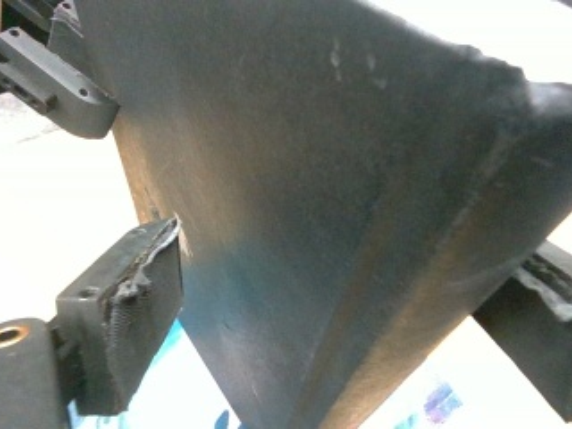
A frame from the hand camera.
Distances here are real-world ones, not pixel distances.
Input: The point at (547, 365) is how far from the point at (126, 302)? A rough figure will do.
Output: roughly 0.08 m
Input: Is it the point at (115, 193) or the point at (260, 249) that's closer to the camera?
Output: the point at (260, 249)
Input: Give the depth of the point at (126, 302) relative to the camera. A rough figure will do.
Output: roughly 0.07 m
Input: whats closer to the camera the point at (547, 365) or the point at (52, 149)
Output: the point at (547, 365)
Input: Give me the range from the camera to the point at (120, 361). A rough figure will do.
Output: roughly 0.06 m
